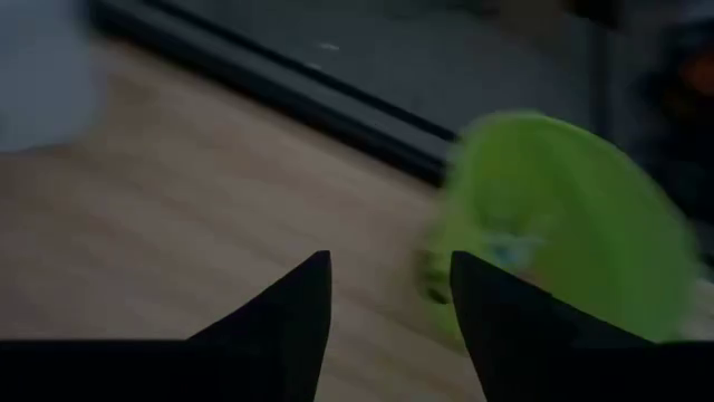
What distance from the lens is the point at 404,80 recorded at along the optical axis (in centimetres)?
174.0

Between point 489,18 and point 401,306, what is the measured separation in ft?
8.002

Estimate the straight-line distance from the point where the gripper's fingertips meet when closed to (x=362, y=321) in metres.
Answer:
0.164

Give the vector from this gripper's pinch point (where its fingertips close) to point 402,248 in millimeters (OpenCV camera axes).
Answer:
(24, 18, 188)

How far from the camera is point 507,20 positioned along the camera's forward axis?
7.476 ft

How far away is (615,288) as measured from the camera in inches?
9.34

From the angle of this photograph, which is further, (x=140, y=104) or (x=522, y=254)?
(x=140, y=104)

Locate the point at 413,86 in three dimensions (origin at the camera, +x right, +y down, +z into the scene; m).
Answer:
(0.255, -0.560, 1.731)

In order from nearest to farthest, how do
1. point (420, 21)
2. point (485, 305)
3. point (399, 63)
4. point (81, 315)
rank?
point (485, 305) < point (81, 315) < point (399, 63) < point (420, 21)

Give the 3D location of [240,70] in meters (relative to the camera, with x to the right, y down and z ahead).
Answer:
(-0.111, -0.123, 0.335)

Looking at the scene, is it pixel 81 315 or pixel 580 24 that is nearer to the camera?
pixel 81 315

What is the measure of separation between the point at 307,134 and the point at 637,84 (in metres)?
2.698

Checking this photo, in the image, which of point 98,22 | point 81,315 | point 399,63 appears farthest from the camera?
point 399,63

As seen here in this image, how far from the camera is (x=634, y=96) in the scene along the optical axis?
7.067ft

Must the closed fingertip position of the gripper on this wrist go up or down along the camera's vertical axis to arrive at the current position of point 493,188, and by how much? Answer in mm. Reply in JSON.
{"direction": "up", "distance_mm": 30}

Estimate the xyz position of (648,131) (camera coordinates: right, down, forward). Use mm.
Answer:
(1617, -406, 2008)

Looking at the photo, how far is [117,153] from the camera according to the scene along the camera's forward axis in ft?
0.924

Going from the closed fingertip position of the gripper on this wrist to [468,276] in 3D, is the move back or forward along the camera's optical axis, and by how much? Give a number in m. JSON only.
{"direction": "back", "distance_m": 0.018}

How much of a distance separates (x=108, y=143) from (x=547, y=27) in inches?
108.09

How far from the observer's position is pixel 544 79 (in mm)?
2026

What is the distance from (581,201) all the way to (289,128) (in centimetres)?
24.6

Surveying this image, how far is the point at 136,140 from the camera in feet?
0.957

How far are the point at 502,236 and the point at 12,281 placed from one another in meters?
0.335

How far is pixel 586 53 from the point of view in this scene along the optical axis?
2.296 metres

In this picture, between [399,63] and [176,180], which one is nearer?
[176,180]

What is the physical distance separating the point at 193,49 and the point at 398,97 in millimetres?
1420

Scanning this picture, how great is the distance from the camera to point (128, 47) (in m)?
0.340
